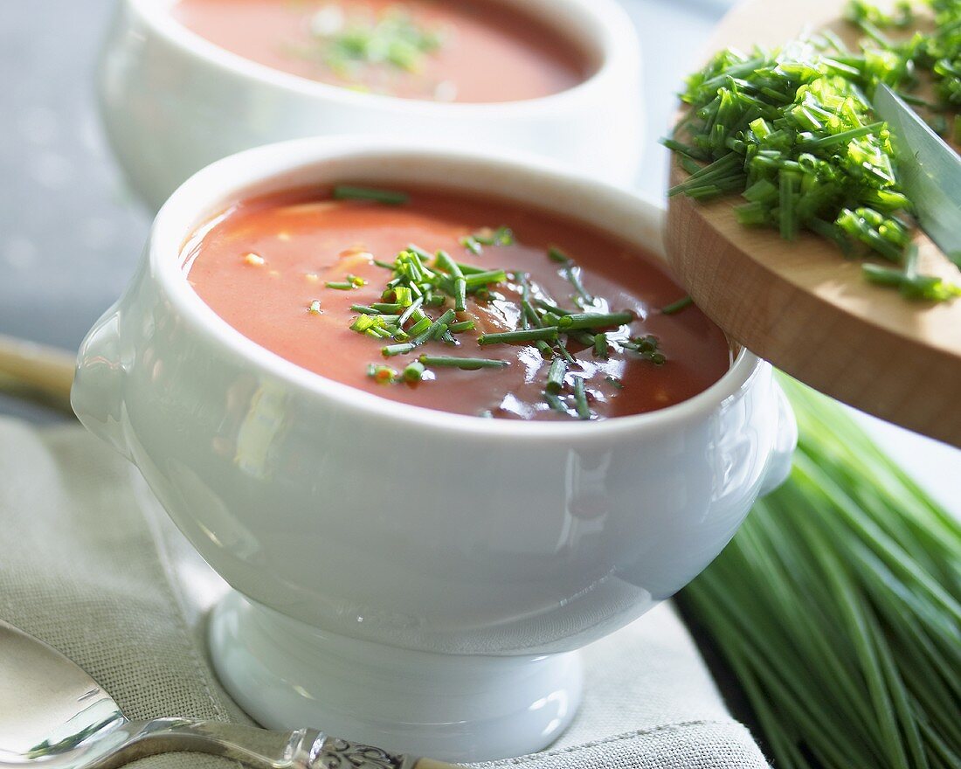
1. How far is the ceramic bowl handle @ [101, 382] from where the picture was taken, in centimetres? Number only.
35
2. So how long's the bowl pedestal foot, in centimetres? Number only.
7
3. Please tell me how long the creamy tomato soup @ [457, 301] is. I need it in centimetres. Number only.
11
